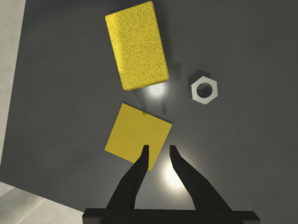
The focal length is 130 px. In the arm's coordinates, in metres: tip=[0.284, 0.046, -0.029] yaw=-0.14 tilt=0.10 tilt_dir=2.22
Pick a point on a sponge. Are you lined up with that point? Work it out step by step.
Sponge: pixel (137, 46)
Where the gripper would land: (159, 135)
Gap right in the picture ≈ -0.034 m
Gap up in the picture ≈ 0.144 m
Picture right, in the arm's axes = (cos(yaw), sin(yaw)) = (cos(-0.14), sin(-0.14)) = (0.990, -0.140)
Picture up, in the arm's axes = (-sin(yaw), cos(yaw)) = (0.140, 0.990)
Move = gap right · picture right + gap up · picture up = -0.034 · (0.990, -0.140) + 0.144 · (0.140, 0.990) = (-0.014, 0.147) m
New position = tip + move = (0.284, 0.046) + (-0.014, 0.147) = (0.270, 0.193) m
Length of the move = √((-0.014)² + 0.147²) = 0.148 m
Lined up (within 0.02 m)? 0.148 ≥ 0.02, so no
